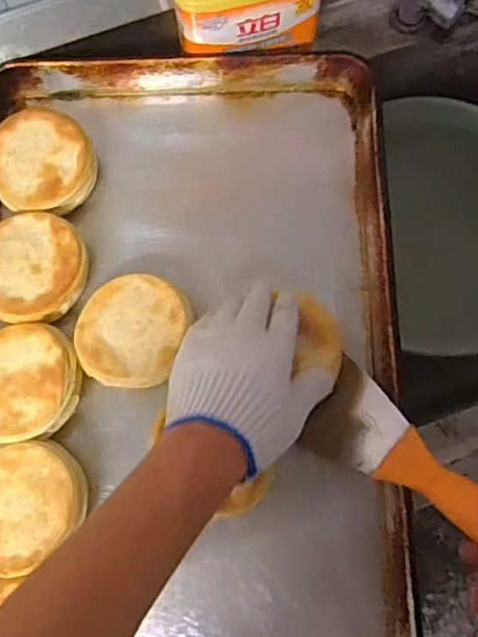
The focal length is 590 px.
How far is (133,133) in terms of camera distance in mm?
618

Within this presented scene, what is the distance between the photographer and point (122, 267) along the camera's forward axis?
590mm

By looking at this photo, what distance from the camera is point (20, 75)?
61.2 centimetres

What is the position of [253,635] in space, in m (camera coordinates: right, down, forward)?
(0.011, 0.269, 0.522)

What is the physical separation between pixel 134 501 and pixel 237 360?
0.13m

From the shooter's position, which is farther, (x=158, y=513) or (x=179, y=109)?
(x=179, y=109)

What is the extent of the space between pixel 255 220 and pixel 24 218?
0.747 ft

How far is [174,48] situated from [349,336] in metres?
0.38

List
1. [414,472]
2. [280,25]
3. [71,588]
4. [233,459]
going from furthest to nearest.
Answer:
[280,25] > [414,472] > [233,459] > [71,588]

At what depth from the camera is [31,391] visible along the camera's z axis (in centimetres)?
52.4

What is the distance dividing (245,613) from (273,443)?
18.7 cm

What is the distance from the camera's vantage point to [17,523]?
0.51 m

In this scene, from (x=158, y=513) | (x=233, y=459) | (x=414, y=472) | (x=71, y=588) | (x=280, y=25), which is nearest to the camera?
(x=71, y=588)

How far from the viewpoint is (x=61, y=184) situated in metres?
0.57

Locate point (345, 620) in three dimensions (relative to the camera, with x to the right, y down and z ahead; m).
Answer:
(0.089, 0.255, 0.524)

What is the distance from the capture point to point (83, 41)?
2.068ft

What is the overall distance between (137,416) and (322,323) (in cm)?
20.0

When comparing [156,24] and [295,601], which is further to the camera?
[156,24]

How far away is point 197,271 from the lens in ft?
1.93

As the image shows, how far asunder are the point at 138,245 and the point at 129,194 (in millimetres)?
57

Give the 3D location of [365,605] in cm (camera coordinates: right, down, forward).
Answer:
(10.7, 24.3, 52.5)

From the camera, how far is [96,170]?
0.59m

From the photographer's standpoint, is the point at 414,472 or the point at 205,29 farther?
the point at 205,29
